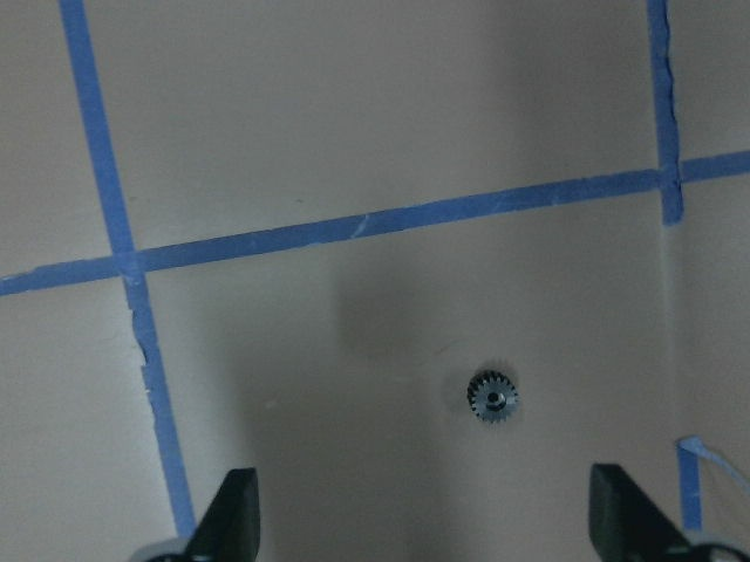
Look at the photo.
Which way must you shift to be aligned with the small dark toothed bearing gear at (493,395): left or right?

right

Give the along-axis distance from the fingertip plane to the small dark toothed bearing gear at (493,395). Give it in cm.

8.9

